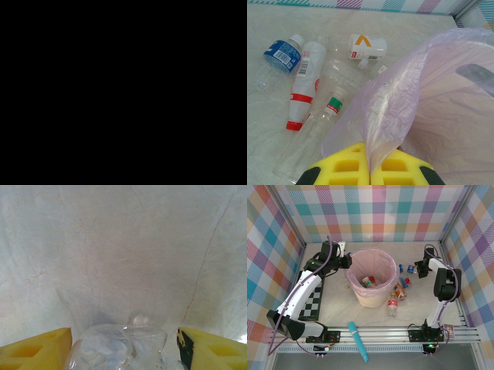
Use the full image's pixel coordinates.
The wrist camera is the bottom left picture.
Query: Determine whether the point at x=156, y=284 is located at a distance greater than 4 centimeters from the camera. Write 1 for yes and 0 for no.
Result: 1
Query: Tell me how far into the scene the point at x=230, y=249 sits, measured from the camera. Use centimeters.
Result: About 7 centimeters
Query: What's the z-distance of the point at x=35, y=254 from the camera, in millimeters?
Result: About 125 millimeters
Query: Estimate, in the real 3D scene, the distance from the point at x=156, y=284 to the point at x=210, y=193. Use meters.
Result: About 0.05 meters
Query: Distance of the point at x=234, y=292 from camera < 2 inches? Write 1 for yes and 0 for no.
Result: 0
